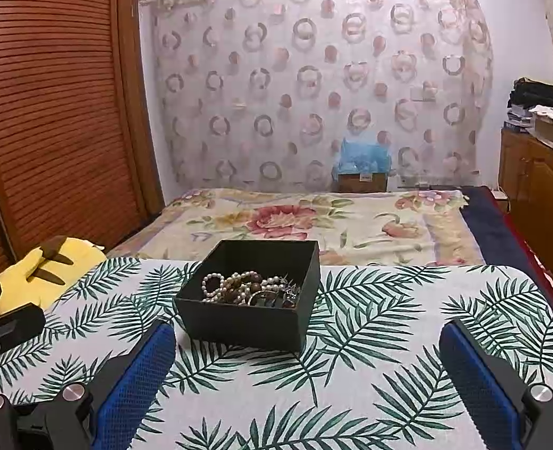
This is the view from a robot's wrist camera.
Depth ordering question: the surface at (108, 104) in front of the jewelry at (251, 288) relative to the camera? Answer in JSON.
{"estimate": false}

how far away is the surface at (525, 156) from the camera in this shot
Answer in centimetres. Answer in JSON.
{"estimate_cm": 146.6}

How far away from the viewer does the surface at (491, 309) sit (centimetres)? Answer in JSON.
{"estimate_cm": 29.8}

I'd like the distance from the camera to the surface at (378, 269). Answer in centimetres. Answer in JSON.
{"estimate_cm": 40.4}

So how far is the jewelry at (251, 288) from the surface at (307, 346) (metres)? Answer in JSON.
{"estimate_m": 0.092}

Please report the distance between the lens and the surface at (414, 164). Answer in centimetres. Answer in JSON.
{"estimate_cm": 199.5}

